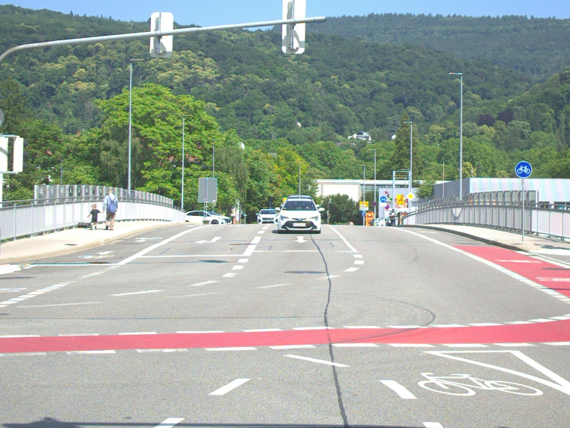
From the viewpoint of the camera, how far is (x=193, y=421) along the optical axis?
858 cm

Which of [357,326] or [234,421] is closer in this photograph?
[234,421]

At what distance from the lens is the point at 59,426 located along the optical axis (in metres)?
8.40

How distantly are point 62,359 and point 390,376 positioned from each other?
3.31 meters

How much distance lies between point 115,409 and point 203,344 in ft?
14.4

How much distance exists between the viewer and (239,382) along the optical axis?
34.2ft

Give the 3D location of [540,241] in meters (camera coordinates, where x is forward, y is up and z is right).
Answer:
(43.65, -0.98, 9.17)

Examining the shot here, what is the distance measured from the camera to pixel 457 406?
30.8ft

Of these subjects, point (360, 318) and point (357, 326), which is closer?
point (357, 326)

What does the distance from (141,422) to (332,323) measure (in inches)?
291

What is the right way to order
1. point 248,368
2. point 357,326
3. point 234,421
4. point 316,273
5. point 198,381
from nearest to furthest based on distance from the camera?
point 234,421 < point 198,381 < point 248,368 < point 357,326 < point 316,273

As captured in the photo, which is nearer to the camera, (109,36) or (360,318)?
(360,318)

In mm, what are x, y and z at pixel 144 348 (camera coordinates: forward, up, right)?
(12920, -1410, -1480)

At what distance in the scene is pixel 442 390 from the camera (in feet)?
33.4

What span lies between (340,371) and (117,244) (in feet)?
98.5

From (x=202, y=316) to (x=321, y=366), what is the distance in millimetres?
5391

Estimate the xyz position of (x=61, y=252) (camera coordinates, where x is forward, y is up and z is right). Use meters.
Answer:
(35.90, -1.12, -6.54)

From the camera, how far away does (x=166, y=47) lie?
94.7 ft

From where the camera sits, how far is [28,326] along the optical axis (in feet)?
50.2

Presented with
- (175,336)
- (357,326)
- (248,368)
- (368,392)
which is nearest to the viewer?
(368,392)

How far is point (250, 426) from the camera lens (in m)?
8.38

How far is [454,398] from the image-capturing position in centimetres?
980

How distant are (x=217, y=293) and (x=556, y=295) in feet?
20.9
